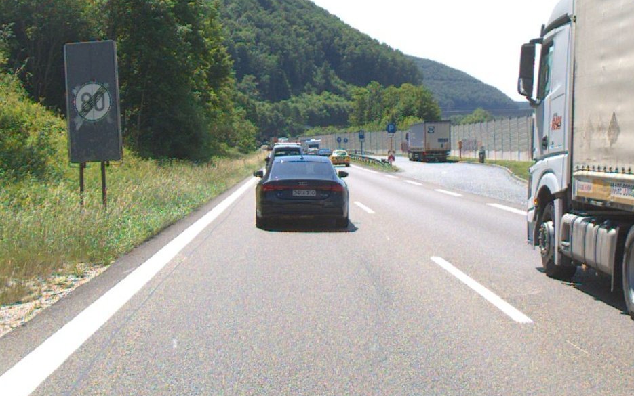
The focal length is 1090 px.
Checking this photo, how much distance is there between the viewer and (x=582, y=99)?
41.1ft

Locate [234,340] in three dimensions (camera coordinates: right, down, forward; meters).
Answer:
(-0.66, 1.10, 8.92)

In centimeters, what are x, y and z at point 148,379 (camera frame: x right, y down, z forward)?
(-113, 116, 739)

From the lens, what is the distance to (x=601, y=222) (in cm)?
1168

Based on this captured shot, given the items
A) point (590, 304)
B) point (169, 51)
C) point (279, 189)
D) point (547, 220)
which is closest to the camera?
point (590, 304)

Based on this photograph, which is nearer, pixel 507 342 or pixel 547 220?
pixel 507 342

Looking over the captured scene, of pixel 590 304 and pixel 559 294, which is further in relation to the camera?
pixel 559 294

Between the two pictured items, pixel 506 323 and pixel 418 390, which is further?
pixel 506 323

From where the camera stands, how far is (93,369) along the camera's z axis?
7592 mm

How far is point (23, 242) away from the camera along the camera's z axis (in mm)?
16248

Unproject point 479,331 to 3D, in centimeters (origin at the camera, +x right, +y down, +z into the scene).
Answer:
(139, 109, 946)

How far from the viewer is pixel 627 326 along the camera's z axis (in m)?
9.92

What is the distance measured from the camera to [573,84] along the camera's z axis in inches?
507

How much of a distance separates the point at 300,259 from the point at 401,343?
6594 mm

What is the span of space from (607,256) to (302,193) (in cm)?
1013

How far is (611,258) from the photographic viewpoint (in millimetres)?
11299

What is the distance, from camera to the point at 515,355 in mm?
8424

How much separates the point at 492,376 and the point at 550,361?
64 centimetres

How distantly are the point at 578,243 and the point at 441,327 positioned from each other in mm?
3535

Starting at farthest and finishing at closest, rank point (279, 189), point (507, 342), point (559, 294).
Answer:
point (279, 189)
point (559, 294)
point (507, 342)

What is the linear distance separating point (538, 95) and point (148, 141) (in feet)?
169

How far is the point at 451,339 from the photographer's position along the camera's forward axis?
9.09 metres

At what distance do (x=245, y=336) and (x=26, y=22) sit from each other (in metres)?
60.2
